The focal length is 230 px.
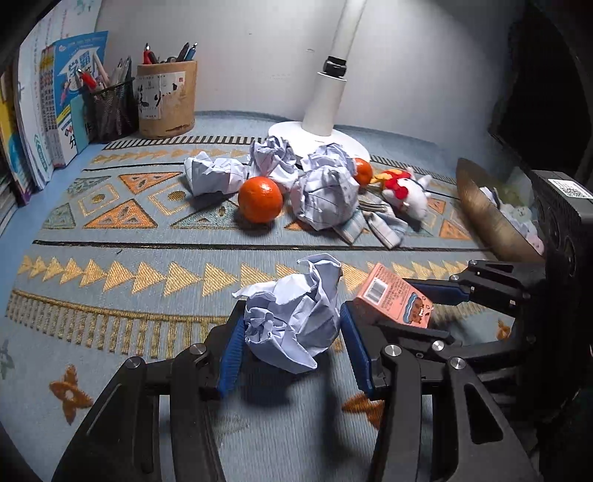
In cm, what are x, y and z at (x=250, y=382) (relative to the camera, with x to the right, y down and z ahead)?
(-2.5, 7.8, 11.4)

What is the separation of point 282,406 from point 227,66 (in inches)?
17.47

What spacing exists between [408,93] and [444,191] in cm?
21.6

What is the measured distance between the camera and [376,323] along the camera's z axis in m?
0.137

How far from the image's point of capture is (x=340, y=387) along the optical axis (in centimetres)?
12.1

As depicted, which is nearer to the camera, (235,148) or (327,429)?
(327,429)

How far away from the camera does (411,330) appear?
4.48 inches

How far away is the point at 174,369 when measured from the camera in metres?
0.062

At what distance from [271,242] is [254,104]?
0.303 m

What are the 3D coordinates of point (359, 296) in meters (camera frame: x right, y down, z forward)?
(0.043, 0.032, 0.143)

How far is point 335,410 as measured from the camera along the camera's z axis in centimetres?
11.0

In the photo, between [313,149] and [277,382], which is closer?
[277,382]

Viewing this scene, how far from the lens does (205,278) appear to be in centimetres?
15.2

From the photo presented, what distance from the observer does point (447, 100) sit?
34.5 centimetres

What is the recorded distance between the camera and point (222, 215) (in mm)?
196

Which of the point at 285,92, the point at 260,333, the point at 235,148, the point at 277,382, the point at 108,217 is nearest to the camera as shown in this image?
the point at 260,333

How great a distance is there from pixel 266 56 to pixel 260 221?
0.314 m
